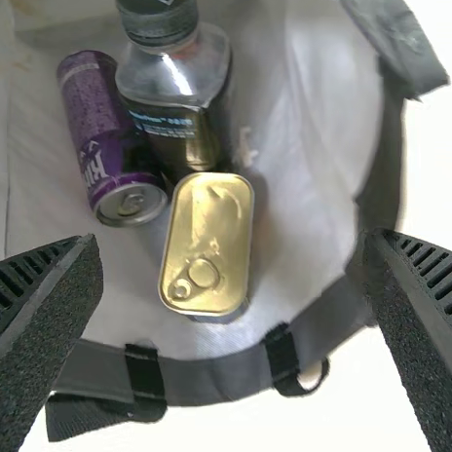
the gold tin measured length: 0.10 m
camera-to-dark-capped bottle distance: 0.20 m
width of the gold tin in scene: 0.06 m
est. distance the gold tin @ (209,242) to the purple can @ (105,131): 0.12 m
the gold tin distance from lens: 0.25 m
